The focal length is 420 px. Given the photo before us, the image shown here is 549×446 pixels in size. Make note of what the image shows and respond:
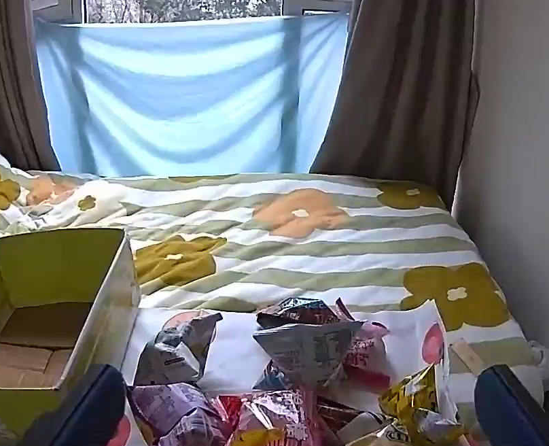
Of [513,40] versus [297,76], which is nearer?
[513,40]

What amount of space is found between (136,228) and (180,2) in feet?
3.196

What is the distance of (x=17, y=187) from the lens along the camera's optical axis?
1.328m

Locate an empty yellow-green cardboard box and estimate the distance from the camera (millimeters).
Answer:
(22,331), 545 millimeters

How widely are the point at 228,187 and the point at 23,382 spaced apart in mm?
1031

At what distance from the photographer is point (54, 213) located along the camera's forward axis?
1.254 m

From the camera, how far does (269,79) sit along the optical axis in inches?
63.54

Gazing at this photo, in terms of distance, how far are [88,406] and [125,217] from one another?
1.242 meters

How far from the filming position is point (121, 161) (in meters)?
1.730

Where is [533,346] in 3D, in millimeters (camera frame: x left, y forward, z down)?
(-676, 908, 315)

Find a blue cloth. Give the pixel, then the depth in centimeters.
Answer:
(186, 100), 164.0 centimeters

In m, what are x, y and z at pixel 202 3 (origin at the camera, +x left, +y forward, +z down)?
(0.302, 1.524, -0.900)

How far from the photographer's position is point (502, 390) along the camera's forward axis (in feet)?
0.314

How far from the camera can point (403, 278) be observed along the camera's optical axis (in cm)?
97.5

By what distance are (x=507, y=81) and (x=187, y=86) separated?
1.196m

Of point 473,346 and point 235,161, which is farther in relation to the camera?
point 235,161

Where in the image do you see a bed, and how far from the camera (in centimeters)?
(295, 235), 116.8 centimeters

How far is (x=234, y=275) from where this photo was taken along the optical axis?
99.7 cm

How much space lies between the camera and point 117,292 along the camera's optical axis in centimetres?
49.9

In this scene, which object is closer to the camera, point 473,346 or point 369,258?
point 473,346
